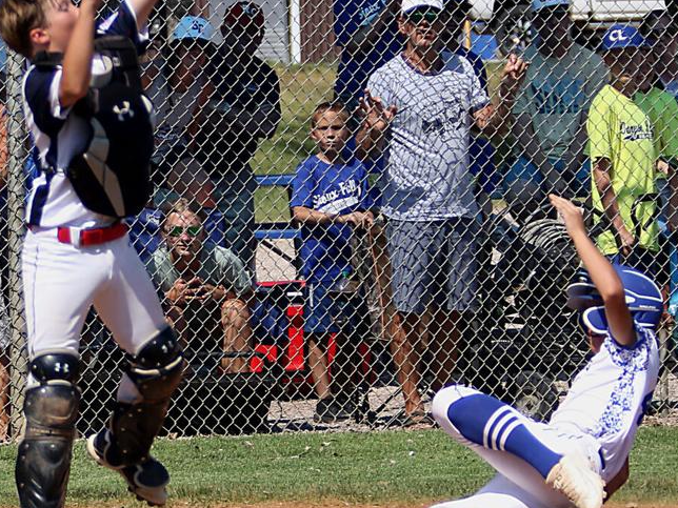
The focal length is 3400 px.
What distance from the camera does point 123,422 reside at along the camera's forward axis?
11.5 metres

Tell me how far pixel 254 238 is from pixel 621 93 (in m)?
2.54

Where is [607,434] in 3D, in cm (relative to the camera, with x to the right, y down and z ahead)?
(101, 68, 1286)

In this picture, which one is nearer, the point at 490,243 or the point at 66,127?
the point at 66,127

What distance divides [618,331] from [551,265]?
7.33m

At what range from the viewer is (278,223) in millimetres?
21858

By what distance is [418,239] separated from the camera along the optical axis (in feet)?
64.5

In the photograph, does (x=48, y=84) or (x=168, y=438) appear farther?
(x=168, y=438)

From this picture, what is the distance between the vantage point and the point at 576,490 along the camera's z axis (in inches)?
482

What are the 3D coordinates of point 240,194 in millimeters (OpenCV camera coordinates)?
(-581, -354, 20053)

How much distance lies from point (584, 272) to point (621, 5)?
84.0 feet

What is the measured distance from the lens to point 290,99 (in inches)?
1006

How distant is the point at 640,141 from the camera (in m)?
20.1

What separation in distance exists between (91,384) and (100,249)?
824 cm

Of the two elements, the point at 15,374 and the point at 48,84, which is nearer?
the point at 48,84

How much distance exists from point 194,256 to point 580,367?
2.47 m

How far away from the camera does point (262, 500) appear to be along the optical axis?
53.5 feet

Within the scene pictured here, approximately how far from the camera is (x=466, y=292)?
19707 millimetres

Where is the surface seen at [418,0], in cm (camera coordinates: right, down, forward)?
(46, -147, 1974)

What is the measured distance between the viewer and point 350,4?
20.8m

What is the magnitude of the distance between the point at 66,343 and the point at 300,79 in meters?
12.2
